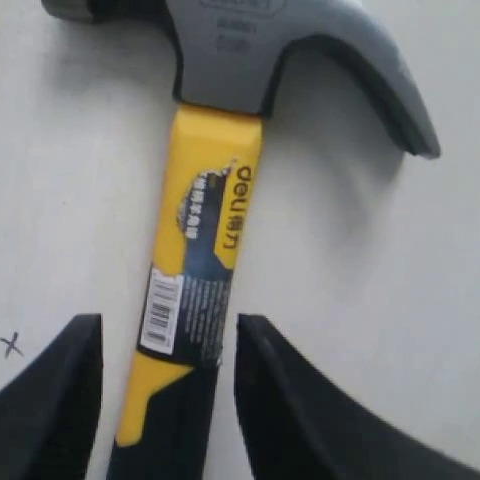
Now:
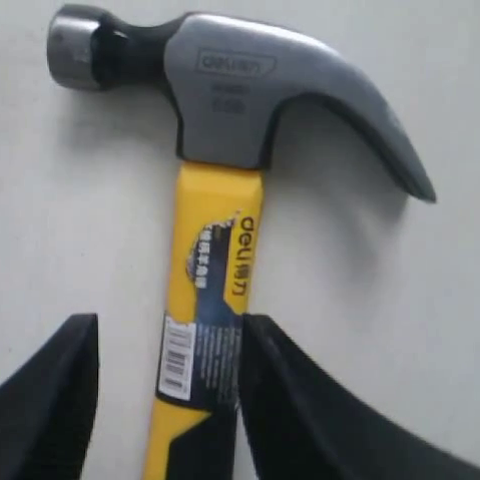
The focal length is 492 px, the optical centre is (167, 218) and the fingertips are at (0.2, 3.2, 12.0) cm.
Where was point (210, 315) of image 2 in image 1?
[200, 267]
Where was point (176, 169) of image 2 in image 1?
[173, 112]
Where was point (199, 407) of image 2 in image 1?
[182, 361]
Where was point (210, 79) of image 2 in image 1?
[216, 14]
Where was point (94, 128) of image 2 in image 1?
[84, 65]
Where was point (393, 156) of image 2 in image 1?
[401, 110]
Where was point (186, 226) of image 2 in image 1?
[180, 173]
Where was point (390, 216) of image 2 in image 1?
[384, 175]
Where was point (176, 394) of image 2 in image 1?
[159, 348]
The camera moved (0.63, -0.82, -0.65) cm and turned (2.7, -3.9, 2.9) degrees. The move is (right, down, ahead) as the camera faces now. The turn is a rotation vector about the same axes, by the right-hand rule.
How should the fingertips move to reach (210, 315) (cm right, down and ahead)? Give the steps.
Match in image 1: (200, 267)
Lens distortion: small
Without the rotation = (200, 267) rotated by (-2.7, 3.9, -2.9) degrees = (237, 288)
Parallax in x = 237 - 210 = 27 px
Pixels from centre = 237 - 167 = 70 px
Depth = (focal length * move right - pixels from centre * move ahead) / parallax = (492 * 0.63 - 70 * (-0.65)) / 27 = (309.96 - (-45.5)) / 27 = 355.46 / 27 = 13.2 cm
Right of the camera = (x - centre x) * depth / focal length = (210 - 167) * 13.2 / 492 = 1.2 cm
Down from the camera = (y - centre y) * depth / focal length = (315 - 218) * 13.2 / 492 = 2.6 cm
From the fingertips = (right, down, depth) - fingertips = (1.2, 2.6, 13.2) - (0.2, 3.2, 12.0) = (1.0, -0.6, 1.2) cm
Between the fingers? maybe
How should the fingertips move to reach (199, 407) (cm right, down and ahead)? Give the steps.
Match in image 1: (182, 361)
Lens distortion: small
Without the rotation = (182, 361) rotated by (-2.7, 3.9, -2.9) degrees = (224, 385)
Parallax in x = 224 - 199 = 25 px
Pixels from centre = 224 - 167 = 57 px
Depth = (focal length * move right - pixels from centre * move ahead) / parallax = (492 * 0.63 - 57 * (-0.65)) / 25 = (309.96 - (-37.05)) / 25 = 347.01 / 25 = 13.9 cm
Right of the camera = (x - centre x) * depth / focal length = (199 - 167) * 13.9 / 492 = 0.9 cm
Down from the camera = (y - centre y) * depth / focal length = (407 - 218) * 13.9 / 492 = 5.3 cm
From the fingertips = (right, down, depth) - fingertips = (0.9, 5.3, 13.9) - (0.2, 3.2, 12.0) = (0.7, 2.1, 1.9) cm
Between the fingers? no
